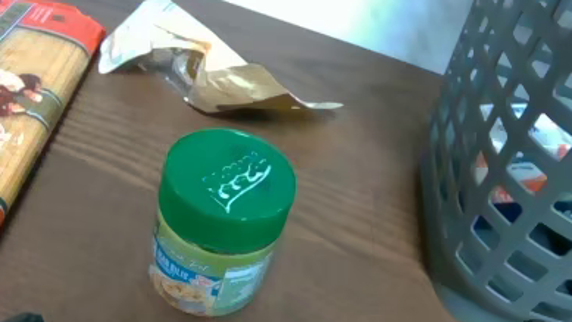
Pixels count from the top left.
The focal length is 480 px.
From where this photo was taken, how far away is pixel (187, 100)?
Approx. 415 millimeters
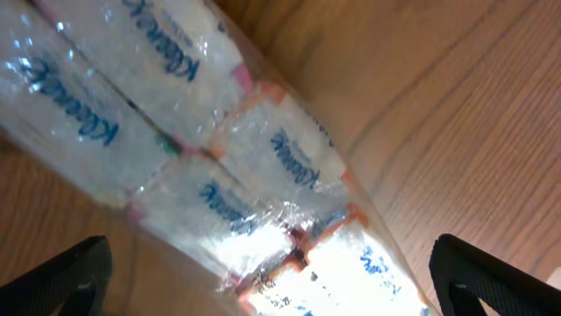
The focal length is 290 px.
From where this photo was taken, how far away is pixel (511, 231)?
Approx. 206 millimeters
